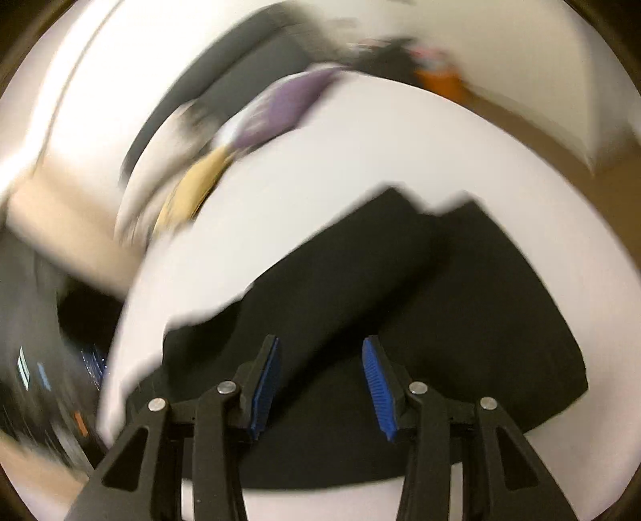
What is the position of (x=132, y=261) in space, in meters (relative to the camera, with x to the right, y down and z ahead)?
(-1.864, -0.146, 1.875)

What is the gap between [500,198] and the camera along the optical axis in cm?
18.1

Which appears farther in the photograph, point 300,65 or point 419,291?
point 300,65

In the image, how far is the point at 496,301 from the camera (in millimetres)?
141

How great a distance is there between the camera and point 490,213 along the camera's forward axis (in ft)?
0.596

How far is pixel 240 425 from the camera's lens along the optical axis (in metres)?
0.060

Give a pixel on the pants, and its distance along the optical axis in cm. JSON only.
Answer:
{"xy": [400, 313], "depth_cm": 17.7}

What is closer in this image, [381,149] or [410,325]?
[410,325]

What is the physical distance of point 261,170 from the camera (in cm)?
65.0

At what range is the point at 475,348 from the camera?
133mm

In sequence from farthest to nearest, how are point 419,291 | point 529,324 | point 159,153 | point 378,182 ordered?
point 159,153 > point 378,182 > point 419,291 > point 529,324

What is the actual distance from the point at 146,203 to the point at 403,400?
2.177 metres

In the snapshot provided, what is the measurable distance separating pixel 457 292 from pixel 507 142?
220 millimetres

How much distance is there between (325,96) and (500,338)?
985mm

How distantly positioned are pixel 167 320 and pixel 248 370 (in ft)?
1.887

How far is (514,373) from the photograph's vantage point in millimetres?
110

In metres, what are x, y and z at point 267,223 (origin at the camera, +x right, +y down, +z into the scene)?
(-0.100, -0.097, 0.428)

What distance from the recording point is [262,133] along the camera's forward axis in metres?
0.773
